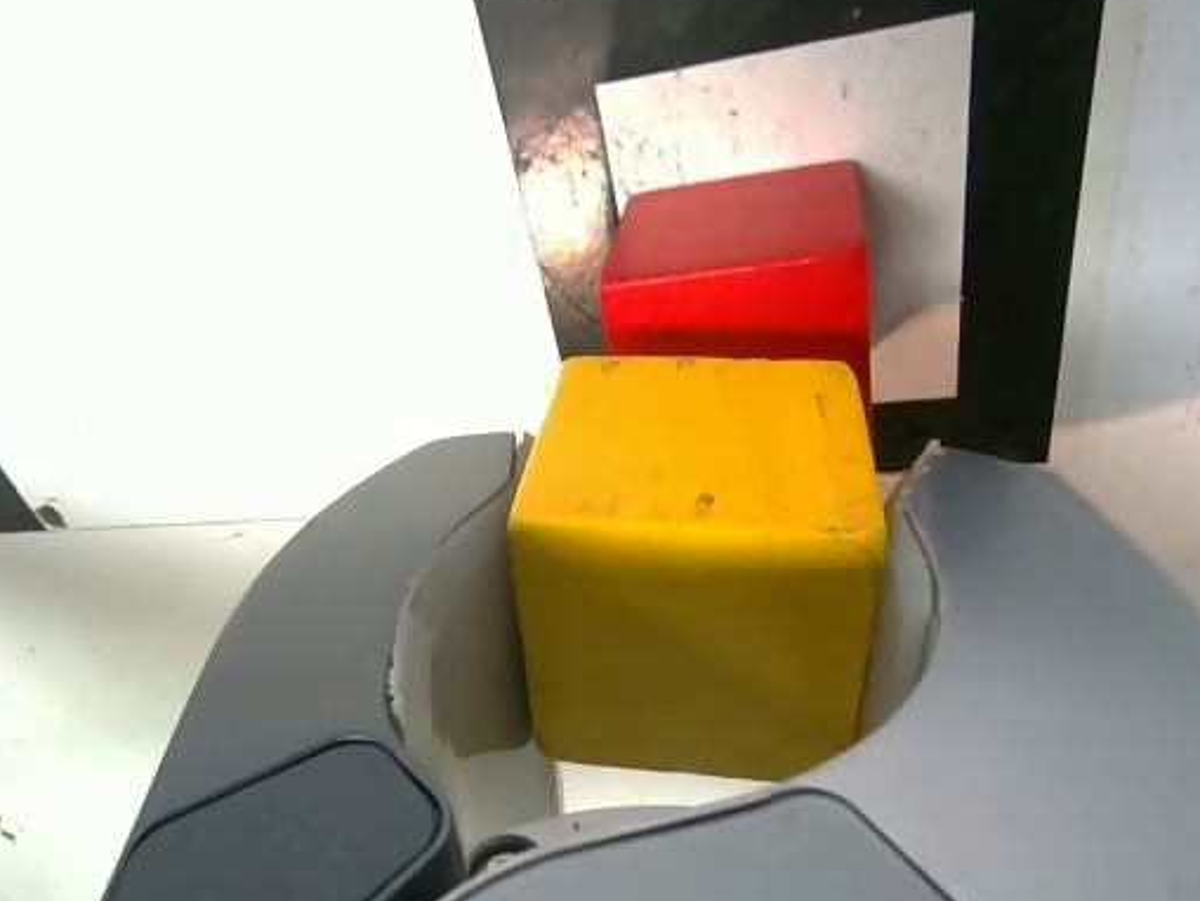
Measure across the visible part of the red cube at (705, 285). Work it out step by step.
Physical size ≈ 3.9 cm
Edge pixels: (602, 285), (866, 285)
Apparent size = 866 - 602 = 264 px
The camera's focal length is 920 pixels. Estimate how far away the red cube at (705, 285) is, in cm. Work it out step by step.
Distance from the camera = focal length · physical size / apparent size = 920 · 3.9 / 264 = 13.6 cm
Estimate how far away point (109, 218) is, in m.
0.20
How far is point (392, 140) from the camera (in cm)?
17.7
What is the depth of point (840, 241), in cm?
13.6
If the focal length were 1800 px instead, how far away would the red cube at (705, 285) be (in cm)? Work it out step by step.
Distance from the camera = focal length · physical size / apparent size = 1800 · 3.9 / 264 = 26.6 cm
